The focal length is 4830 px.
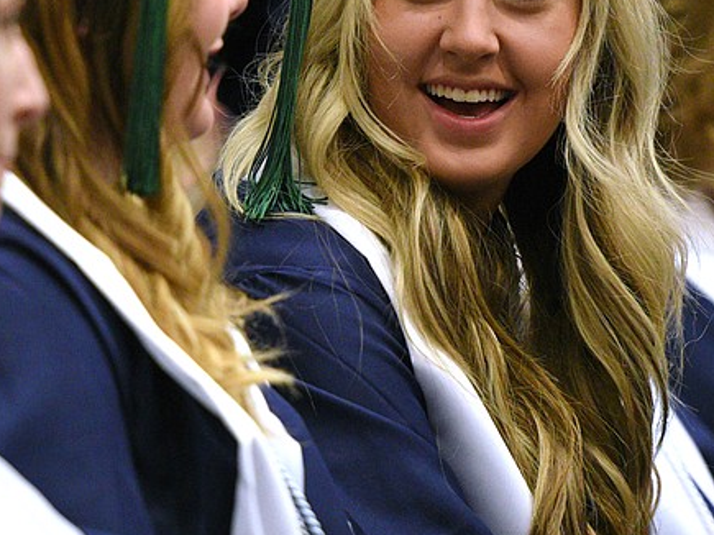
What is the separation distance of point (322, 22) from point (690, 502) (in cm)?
87

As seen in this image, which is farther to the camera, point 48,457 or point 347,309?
point 347,309

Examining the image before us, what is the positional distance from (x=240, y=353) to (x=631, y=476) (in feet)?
3.67

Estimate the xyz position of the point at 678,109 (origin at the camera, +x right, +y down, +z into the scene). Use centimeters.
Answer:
(55, -27, 830)

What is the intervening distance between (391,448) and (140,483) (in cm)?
71

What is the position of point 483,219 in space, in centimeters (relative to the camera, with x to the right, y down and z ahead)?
(18, -7, 674)

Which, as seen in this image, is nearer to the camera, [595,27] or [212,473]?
[212,473]

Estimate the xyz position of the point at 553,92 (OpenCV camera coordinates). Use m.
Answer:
(0.27, -0.24, 6.57)

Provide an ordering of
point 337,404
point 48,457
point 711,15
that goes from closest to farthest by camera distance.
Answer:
point 48,457
point 337,404
point 711,15

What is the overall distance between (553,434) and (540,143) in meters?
0.46

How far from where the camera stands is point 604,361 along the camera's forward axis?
6.55 meters

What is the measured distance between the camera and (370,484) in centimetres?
595

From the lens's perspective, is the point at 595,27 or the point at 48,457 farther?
the point at 595,27

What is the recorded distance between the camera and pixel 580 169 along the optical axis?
669 cm

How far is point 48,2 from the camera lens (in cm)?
552

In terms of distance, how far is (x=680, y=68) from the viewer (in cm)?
745

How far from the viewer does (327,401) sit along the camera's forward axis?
235 inches

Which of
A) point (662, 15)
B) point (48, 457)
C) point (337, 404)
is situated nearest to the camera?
point (48, 457)

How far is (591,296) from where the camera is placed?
6608mm

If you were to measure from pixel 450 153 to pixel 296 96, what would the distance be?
36 centimetres

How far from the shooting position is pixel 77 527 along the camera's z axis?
489 centimetres

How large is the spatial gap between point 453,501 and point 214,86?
714 mm

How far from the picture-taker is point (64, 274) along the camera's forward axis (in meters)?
5.15
